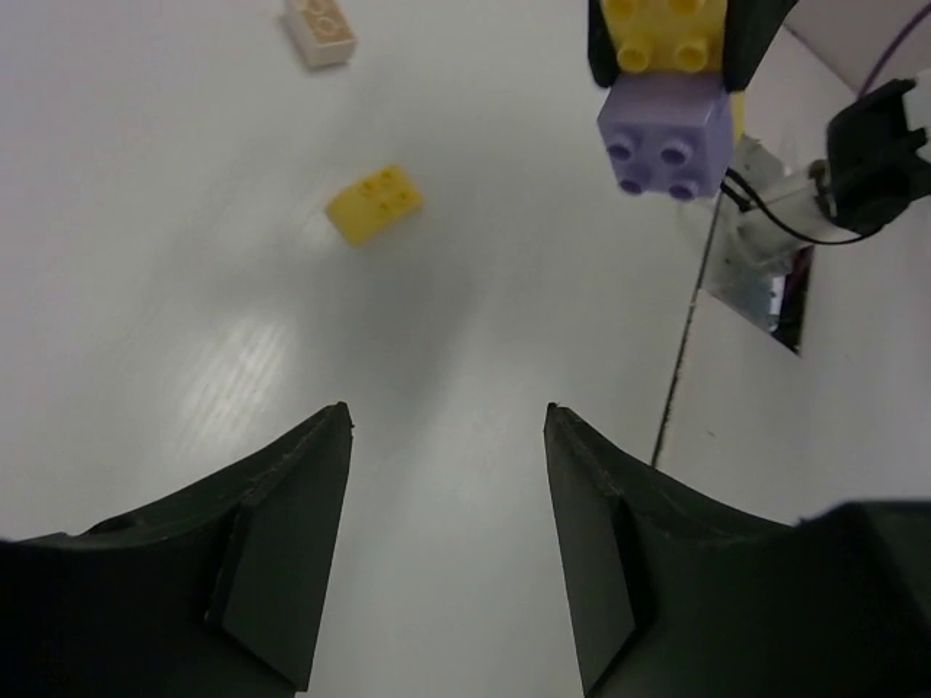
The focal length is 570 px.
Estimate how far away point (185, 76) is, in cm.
35.1
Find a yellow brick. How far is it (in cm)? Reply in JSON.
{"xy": [364, 210], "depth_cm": 36.5}
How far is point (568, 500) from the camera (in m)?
0.12
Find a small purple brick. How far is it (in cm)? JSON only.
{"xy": [664, 122], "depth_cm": 15.2}
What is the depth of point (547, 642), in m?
0.36
